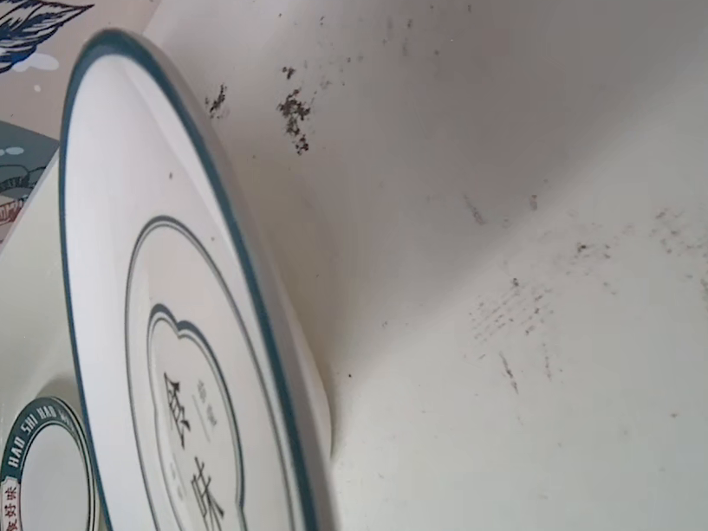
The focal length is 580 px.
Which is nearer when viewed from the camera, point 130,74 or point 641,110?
point 130,74

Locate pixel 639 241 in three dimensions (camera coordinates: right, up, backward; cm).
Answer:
(13.3, 1.0, -27.7)

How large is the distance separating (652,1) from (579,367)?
16.7 cm

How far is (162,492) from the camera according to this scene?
0.176m

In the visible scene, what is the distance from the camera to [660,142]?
27.7 cm

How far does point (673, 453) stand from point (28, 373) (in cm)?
58.0

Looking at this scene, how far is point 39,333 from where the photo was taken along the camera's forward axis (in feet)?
1.842

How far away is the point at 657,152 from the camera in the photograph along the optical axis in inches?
10.90

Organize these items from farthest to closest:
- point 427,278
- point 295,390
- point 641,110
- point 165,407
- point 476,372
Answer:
point 427,278 > point 476,372 > point 641,110 > point 165,407 > point 295,390

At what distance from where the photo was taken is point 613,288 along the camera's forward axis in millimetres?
281

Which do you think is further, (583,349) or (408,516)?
(408,516)

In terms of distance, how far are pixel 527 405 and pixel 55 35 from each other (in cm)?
51.0

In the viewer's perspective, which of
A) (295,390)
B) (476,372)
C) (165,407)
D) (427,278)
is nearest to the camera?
(295,390)

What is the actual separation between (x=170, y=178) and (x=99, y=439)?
0.369ft

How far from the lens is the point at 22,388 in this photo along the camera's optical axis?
597mm

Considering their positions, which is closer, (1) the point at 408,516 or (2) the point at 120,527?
(2) the point at 120,527

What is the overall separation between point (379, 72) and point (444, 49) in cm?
4.5

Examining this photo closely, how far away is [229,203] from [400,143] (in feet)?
0.928

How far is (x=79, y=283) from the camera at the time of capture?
0.191 m

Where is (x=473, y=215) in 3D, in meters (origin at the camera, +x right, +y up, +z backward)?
(0.066, 0.025, -0.329)

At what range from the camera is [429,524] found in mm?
323

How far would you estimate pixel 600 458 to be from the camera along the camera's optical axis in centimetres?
27.5

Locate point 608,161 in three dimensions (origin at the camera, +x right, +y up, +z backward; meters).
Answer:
(0.123, 0.046, -0.289)
